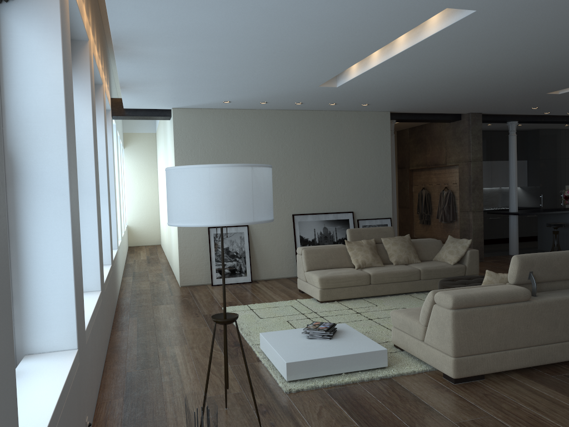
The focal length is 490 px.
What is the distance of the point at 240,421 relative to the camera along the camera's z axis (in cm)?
335

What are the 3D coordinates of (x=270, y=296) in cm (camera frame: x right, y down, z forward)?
(-20, 123, 732)

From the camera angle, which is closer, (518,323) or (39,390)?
(39,390)

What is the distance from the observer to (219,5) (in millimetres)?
3799

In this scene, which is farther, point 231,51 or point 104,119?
point 104,119

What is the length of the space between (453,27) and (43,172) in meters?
3.68

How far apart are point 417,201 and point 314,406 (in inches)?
361

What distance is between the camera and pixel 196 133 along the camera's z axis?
27.2 feet

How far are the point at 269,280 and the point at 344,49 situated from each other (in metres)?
4.67

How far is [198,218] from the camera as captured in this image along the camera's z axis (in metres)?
2.94

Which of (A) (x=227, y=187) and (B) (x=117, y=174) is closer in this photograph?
(A) (x=227, y=187)

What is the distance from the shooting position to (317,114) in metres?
8.90

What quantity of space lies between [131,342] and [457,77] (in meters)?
5.24

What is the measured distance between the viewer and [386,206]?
30.7 feet

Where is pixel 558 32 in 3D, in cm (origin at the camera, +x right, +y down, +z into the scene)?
(264, -174, 475)

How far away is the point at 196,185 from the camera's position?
2.93 m

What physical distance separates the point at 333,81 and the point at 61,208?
194 inches

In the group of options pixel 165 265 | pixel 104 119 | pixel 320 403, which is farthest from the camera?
pixel 165 265

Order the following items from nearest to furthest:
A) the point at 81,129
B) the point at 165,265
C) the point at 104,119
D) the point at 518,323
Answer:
the point at 518,323 → the point at 81,129 → the point at 104,119 → the point at 165,265

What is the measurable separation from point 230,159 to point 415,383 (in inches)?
216

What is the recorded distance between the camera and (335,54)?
5.28 metres

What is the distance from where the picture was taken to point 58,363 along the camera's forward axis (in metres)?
2.63

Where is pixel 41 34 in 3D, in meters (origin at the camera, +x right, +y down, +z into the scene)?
(-1.36, -1.00, 2.75)
